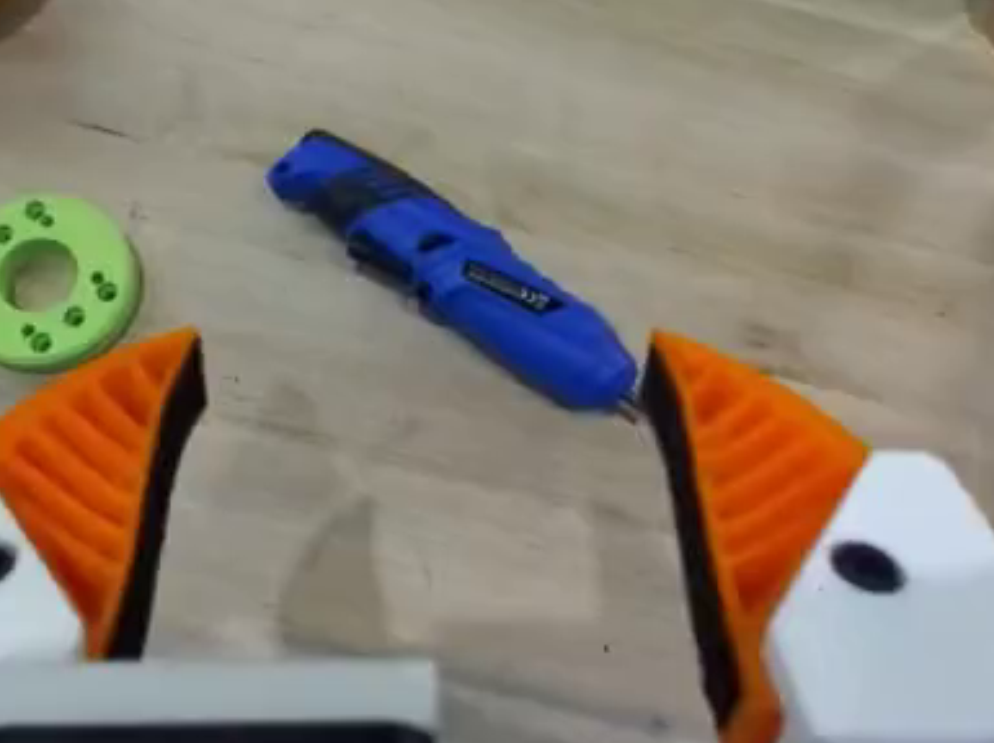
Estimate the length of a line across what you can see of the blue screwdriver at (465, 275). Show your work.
Actual size ≈ 5.4 cm
Edges: (433, 318), (499, 232)
Apparent size = √((499 − 433)² + (318 − 232)²) = 108 px
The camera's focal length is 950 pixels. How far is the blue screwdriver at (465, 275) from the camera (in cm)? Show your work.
Depth = focal length × actual size / apparent size = 950 × 5.4 / 108 = 47.5 cm
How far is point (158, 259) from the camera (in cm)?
49.3
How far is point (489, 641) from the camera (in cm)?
44.4
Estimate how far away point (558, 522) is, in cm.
46.4
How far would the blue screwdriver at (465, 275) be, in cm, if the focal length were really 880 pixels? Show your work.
Depth = focal length × actual size / apparent size = 880 × 5.4 / 108 = 44.0 cm
